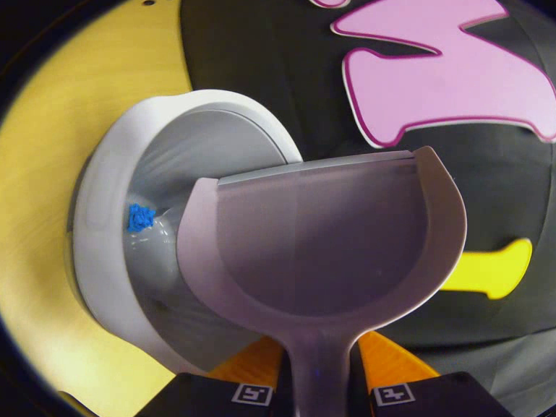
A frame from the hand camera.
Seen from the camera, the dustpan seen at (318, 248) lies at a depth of 0.157 m.
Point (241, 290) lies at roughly 0.157 m from the camera.
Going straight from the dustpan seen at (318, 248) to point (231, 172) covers 0.111 m.
